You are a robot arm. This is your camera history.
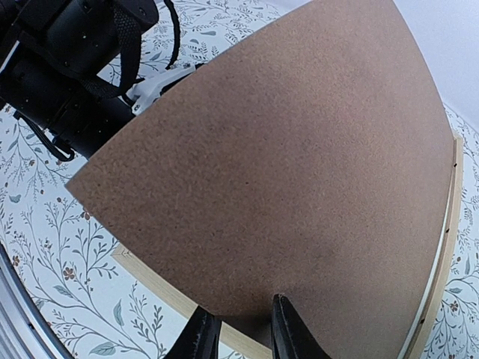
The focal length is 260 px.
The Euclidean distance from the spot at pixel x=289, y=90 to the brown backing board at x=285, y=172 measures 3.8 cm.
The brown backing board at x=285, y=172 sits 10.5 cm from the camera.
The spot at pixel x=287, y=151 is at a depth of 10.6 cm.
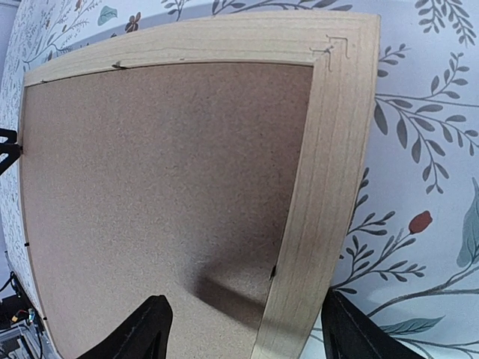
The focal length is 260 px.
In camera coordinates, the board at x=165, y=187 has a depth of 10.5 cm.
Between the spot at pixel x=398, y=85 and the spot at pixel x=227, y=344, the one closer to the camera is the spot at pixel x=398, y=85.
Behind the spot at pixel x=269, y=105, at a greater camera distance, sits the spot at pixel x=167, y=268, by 3.2 cm.
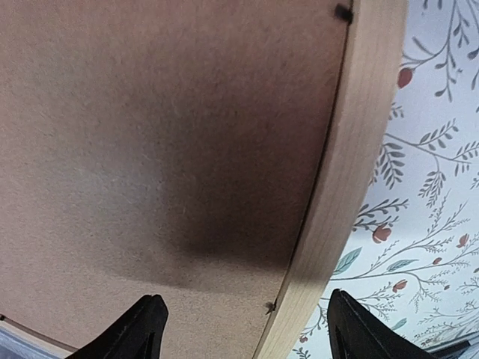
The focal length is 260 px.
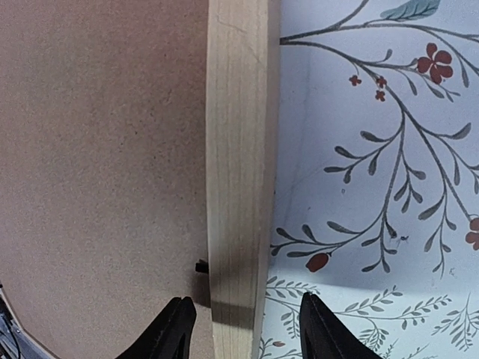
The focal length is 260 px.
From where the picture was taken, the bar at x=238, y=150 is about 8.2 cm away.
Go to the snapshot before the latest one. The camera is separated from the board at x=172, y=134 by 7.9 cm.
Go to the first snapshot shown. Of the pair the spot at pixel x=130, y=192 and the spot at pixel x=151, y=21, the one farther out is the spot at pixel x=151, y=21.
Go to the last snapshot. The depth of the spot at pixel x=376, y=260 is 9.5 cm.
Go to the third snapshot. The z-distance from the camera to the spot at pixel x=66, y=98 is 7.2 cm.
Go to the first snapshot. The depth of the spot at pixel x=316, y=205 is 11.4 cm.
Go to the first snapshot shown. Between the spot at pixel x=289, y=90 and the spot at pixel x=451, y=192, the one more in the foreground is the spot at pixel x=289, y=90.
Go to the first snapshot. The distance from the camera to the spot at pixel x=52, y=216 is 25.7 cm.
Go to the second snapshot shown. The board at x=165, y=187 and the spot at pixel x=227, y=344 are 7.7 cm apart.
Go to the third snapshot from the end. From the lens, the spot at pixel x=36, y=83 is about 17.9 cm away.
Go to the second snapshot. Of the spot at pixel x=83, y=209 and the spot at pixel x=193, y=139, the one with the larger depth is the spot at pixel x=83, y=209.
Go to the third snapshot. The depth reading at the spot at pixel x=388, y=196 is 11.2 cm.
